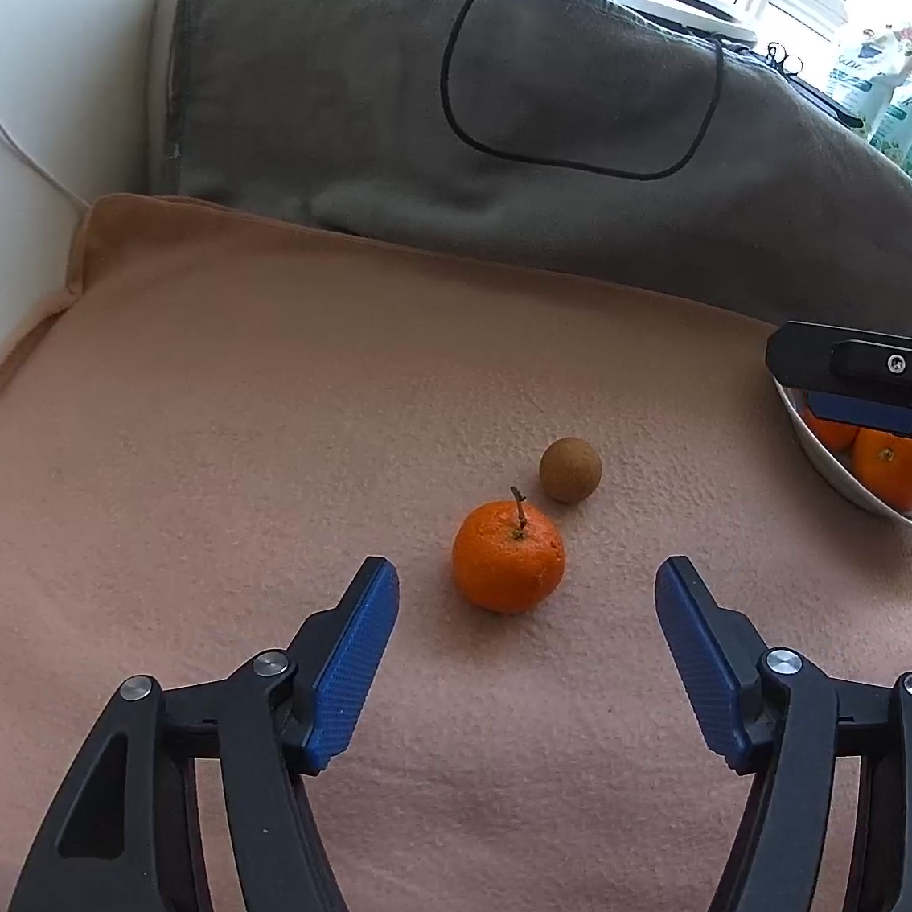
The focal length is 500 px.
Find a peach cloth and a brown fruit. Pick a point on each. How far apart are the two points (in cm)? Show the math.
Peach cloth: at (253, 404), depth ≈ 18.5 cm
Brown fruit: at (570, 470), depth ≈ 18.9 cm
Difference in the image plane ≈ 13.4 cm
Depth difference = 18.9 - 18.5 = 0.4 cm
Straight-line distance = sqrt(difference in the image plane^2 + depth difference^2) = sqrt(13.4^2 + 0.4^2) = 13.4 cm
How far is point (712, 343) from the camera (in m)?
0.32
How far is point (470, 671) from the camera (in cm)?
13.9
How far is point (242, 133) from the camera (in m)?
0.23
